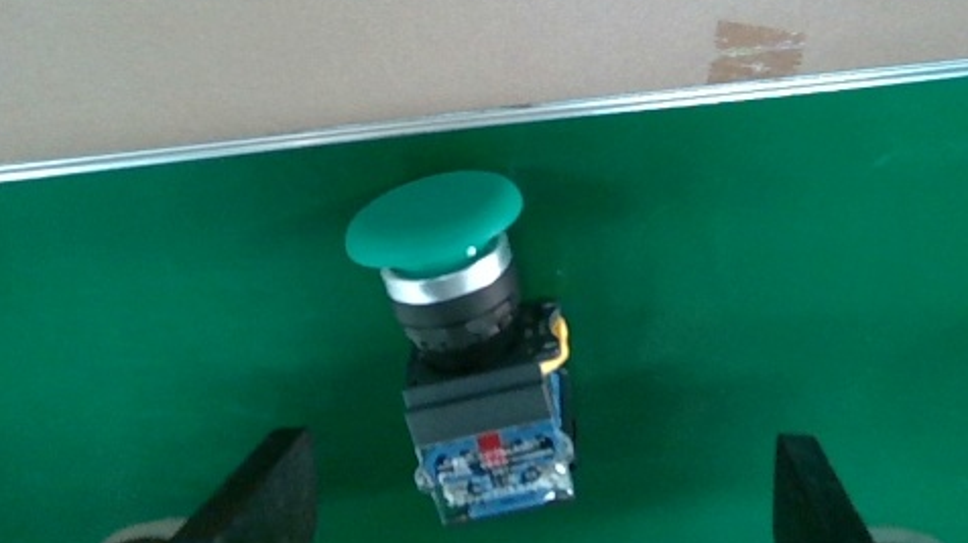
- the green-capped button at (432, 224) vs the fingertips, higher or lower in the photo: higher
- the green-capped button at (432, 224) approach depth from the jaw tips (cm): 1.5
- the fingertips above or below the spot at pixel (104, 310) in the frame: below
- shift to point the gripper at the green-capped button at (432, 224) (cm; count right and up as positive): -2.7, 4.6
